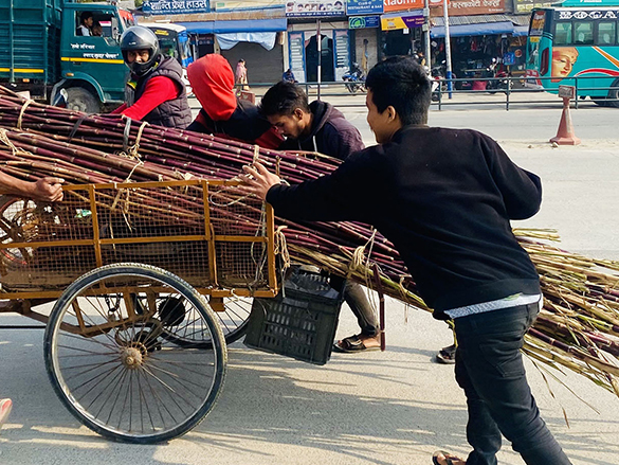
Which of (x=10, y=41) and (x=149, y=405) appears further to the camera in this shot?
(x=10, y=41)

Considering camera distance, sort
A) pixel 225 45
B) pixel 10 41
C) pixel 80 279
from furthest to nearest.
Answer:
pixel 225 45 > pixel 10 41 > pixel 80 279

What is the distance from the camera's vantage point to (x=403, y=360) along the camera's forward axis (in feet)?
15.6

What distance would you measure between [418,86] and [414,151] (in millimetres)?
242

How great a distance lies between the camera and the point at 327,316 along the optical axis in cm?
364

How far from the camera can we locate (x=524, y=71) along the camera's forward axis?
3270cm

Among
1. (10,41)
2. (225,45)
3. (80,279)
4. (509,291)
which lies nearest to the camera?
(509,291)

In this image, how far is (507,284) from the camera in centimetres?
283

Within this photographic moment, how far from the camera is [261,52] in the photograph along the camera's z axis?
3751 centimetres

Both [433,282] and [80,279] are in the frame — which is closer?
[433,282]

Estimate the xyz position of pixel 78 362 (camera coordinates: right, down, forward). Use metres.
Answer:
(-1.25, 0.70, 4.63)

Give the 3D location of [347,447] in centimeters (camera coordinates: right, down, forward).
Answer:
(16, 91, 367)

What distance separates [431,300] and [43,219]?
1.85m

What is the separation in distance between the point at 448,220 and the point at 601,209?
6382mm

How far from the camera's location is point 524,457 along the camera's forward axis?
2.86 m

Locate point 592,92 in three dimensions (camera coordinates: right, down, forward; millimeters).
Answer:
(8072, -3996, 25483)

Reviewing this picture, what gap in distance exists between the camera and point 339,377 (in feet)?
14.7

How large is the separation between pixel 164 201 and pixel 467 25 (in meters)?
34.4

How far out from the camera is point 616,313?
144 inches

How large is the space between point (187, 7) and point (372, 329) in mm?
33136

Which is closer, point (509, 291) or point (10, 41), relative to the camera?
point (509, 291)

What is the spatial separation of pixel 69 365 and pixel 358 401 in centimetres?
157

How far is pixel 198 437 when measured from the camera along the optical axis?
3.74m
